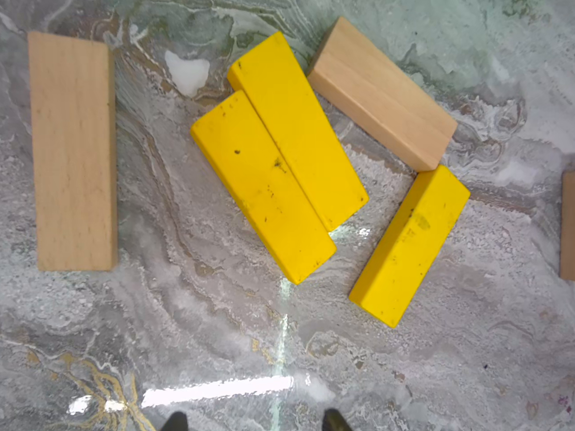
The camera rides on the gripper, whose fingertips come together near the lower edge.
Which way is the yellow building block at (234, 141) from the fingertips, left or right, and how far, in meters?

left by 0.010 meters

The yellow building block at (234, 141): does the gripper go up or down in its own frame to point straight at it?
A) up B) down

A)

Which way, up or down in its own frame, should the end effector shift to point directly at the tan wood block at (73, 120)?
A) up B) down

A)

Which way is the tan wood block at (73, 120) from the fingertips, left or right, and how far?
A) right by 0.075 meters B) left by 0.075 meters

B)

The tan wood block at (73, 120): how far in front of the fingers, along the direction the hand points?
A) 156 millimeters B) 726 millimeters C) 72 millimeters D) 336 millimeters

C)

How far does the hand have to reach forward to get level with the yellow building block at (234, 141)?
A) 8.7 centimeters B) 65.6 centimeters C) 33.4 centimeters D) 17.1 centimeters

A)

